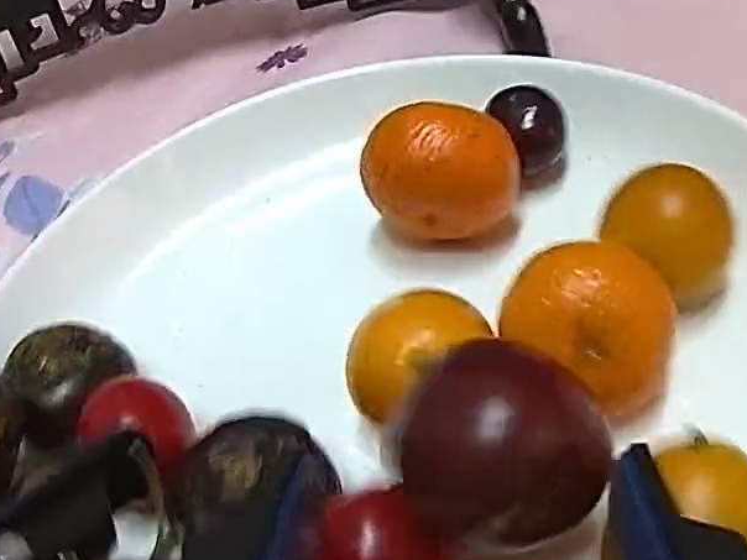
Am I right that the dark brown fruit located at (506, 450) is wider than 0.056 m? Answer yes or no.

No

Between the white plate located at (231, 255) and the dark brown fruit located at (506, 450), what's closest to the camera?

The dark brown fruit

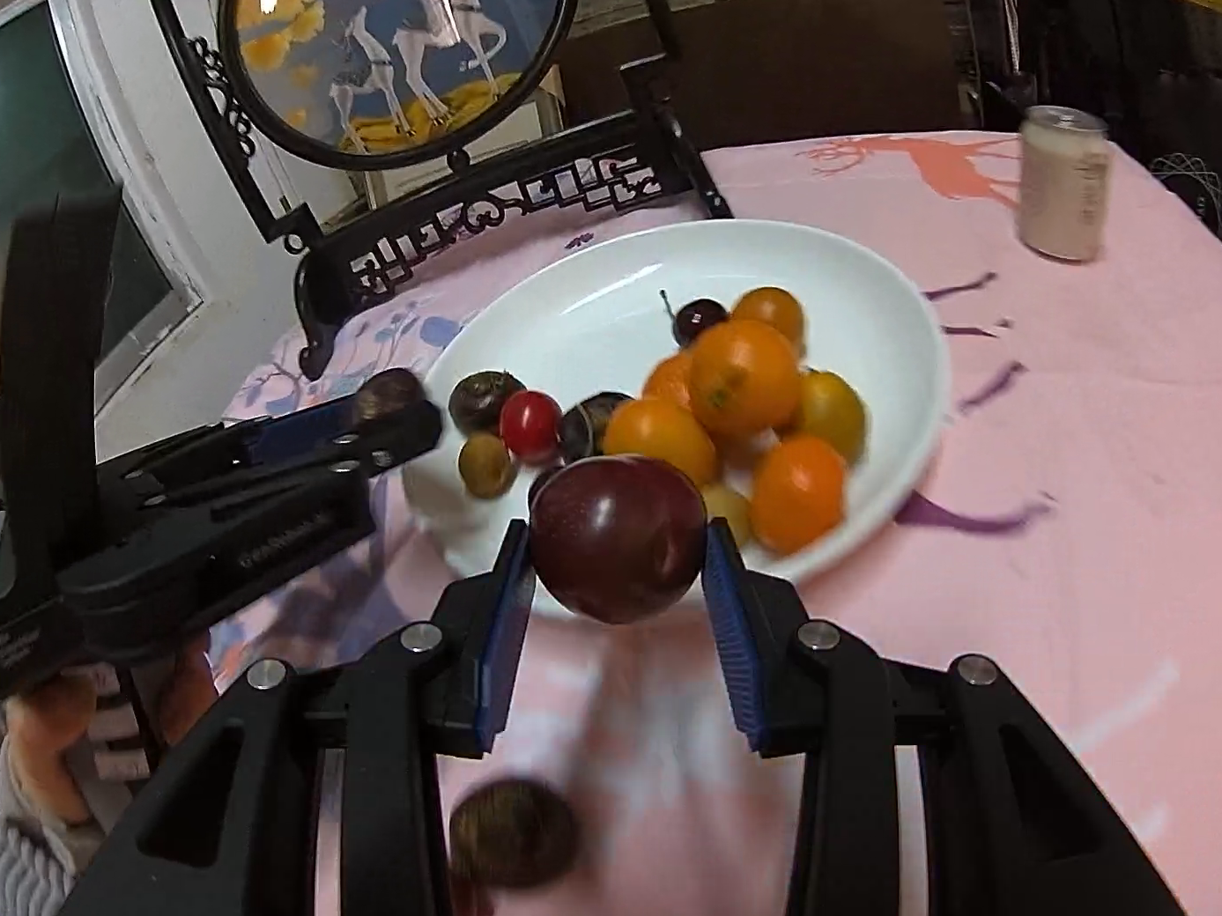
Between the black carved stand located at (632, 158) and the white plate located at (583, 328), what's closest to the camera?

The white plate

